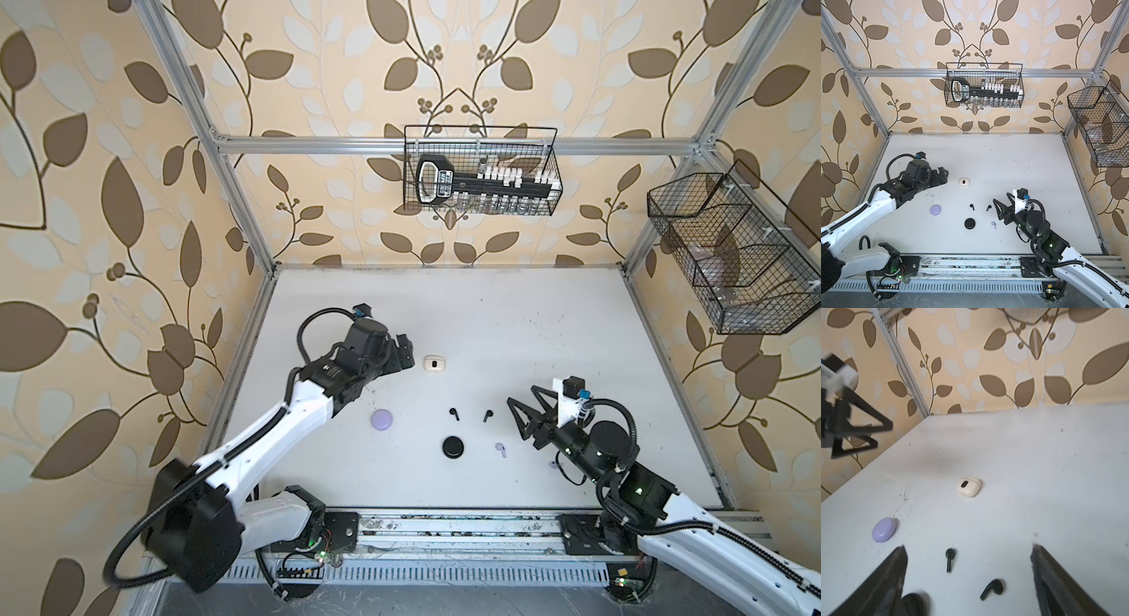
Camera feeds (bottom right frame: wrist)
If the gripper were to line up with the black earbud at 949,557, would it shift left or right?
Left.
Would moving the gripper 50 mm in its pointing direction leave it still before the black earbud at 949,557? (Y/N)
Y.
